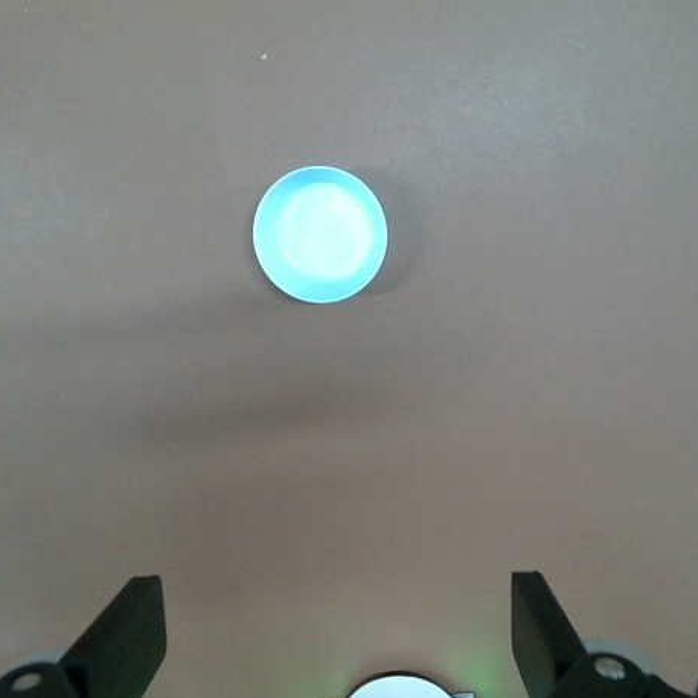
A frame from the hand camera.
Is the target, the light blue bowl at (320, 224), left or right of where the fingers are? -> left
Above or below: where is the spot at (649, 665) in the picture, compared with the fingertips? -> below
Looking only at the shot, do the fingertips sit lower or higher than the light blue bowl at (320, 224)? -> lower
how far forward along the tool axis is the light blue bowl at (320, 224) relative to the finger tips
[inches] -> 16.3
